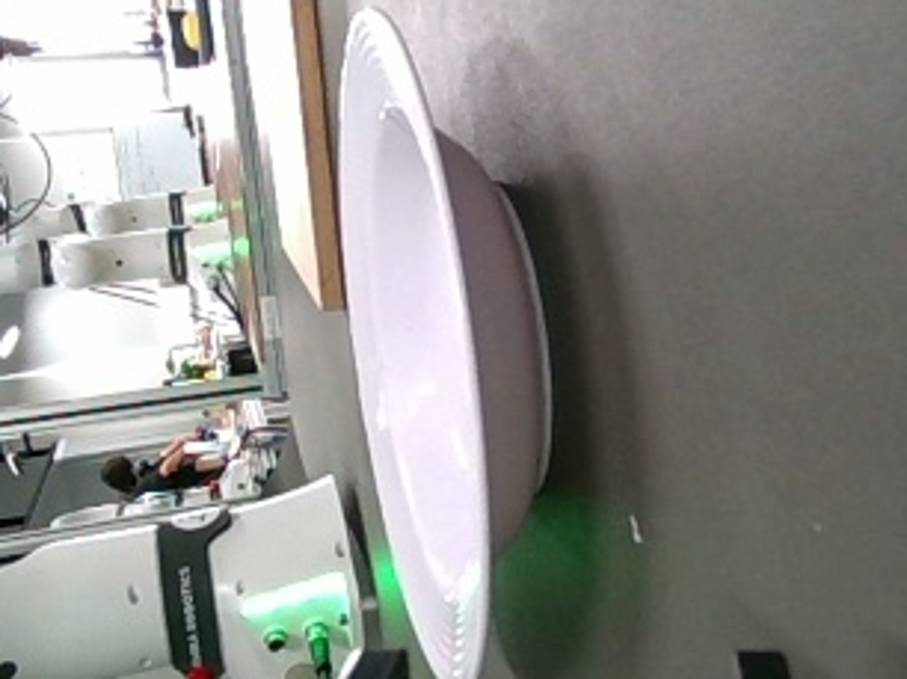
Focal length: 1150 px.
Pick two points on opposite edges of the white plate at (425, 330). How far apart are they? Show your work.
True size ≈ 14.5 cm
Edges: (412, 66), (486, 630)
Apparent size = sqrt((486 - 412)^2 + (630 - 66)^2) = 569 px
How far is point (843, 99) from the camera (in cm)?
17.2
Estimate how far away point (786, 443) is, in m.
0.202
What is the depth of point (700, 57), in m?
0.215
